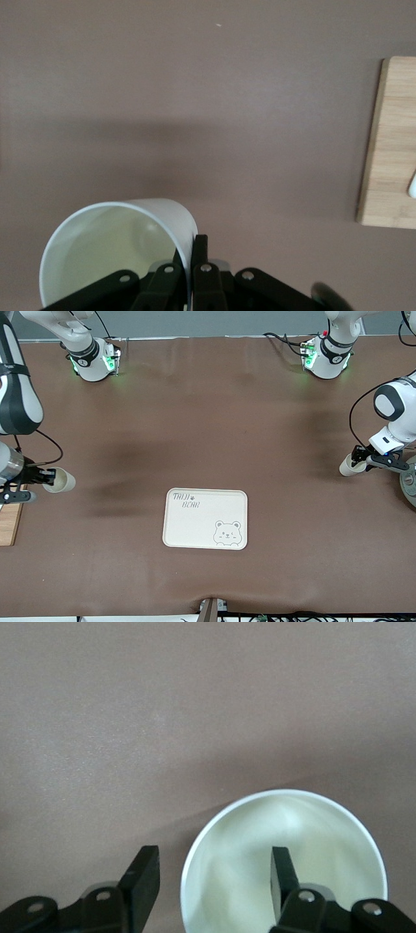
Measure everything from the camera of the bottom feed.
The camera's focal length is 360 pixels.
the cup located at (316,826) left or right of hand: Right
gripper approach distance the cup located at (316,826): 37 millimetres
